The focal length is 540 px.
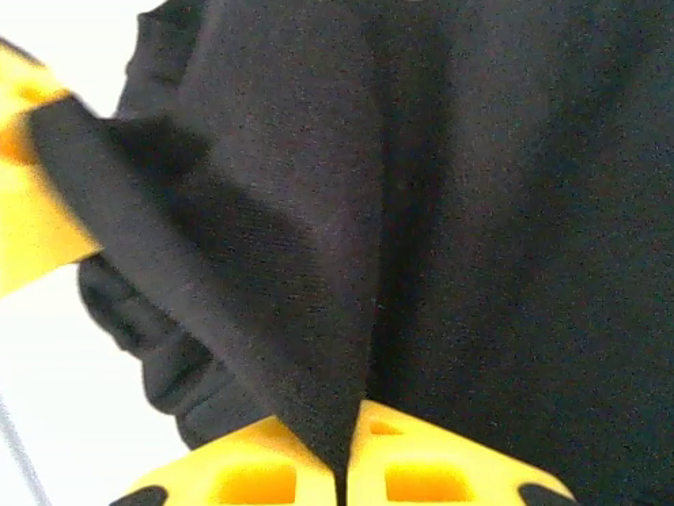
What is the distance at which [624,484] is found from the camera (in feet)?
0.459

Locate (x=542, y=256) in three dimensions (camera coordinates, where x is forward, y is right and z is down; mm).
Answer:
(148, 57, 1)

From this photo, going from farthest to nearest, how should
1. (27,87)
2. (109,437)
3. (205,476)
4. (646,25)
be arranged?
1. (109,437)
2. (646,25)
3. (27,87)
4. (205,476)

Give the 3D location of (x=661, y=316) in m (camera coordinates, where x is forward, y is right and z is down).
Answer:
(0.139, 0.084, 0.016)

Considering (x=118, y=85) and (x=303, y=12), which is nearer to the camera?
(x=303, y=12)

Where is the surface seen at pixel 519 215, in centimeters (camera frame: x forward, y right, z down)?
(14.6, 5.0, -1.0)

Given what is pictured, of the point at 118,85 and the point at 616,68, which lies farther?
the point at 118,85

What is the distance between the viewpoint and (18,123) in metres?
0.105

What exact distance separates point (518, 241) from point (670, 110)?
5.2 centimetres

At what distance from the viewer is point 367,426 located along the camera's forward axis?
8.1cm

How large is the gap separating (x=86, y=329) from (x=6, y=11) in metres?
0.268

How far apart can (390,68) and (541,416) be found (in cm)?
10.4

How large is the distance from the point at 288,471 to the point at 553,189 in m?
0.108

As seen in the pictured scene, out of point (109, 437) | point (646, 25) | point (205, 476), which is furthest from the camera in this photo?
point (109, 437)

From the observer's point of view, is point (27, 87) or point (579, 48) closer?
point (27, 87)

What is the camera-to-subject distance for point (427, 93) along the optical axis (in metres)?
0.151

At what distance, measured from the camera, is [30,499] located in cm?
29.1

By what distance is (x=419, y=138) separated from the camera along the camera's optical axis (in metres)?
0.152

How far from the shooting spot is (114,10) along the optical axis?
0.311 meters

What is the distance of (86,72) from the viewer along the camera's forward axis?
1.042 feet

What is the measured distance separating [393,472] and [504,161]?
0.317 feet

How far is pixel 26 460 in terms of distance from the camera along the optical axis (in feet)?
0.980
